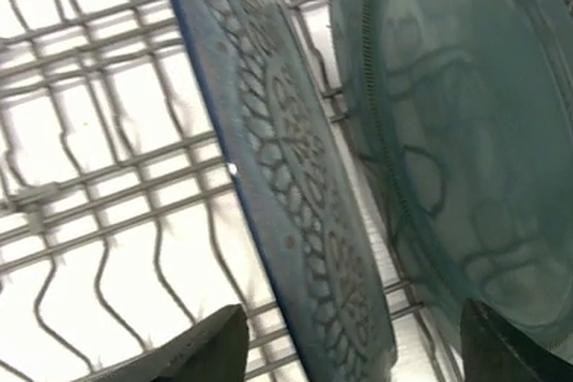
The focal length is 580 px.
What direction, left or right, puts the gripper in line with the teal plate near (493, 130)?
right

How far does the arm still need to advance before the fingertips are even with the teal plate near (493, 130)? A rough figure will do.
about 7 centimeters

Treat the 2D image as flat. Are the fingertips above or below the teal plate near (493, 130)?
below

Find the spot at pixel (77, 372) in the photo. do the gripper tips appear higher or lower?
higher

